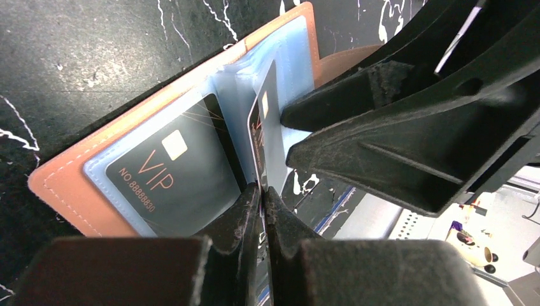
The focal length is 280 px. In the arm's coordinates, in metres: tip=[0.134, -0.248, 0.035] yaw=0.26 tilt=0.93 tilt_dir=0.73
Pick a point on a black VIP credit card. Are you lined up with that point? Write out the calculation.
Black VIP credit card: at (177, 176)
Spot straight below the gripper: (240, 178)
Error right in the image ~ -0.039 m
Error up in the image ~ 0.021 m
Image right, in the arm's axes = (cos(yaw), sin(yaw)) = (cos(0.26), sin(0.26)) = (0.966, 0.257)
Image up, in the arm's axes = (-sin(yaw), cos(yaw)) = (-0.257, 0.966)
Move = error right * image right + error up * image up = -0.039 * (0.966, 0.257) + 0.021 * (-0.257, 0.966) = (-0.043, 0.010) m
New position = tip + move = (0.134, -0.248) + (-0.043, 0.010) = (0.091, -0.238) m
Length of the move = sqrt((-0.043)**2 + 0.010**2) = 0.044 m
Lined up (within 0.02 m)? 0.044 >= 0.02, so no
